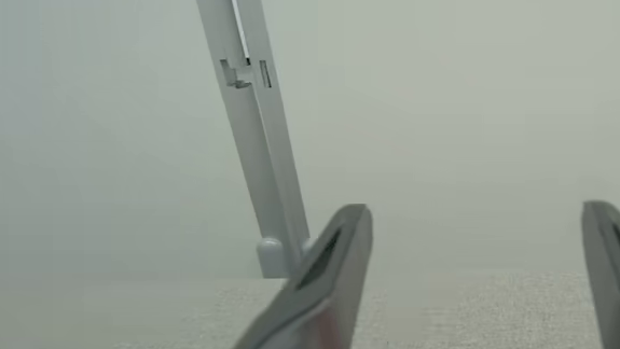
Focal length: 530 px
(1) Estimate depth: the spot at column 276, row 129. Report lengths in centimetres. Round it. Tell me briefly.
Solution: 75 centimetres, roughly.
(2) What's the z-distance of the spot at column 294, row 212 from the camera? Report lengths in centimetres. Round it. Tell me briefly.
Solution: 80 centimetres.
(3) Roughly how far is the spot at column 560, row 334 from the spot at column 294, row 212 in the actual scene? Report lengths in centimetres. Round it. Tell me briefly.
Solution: About 49 centimetres.
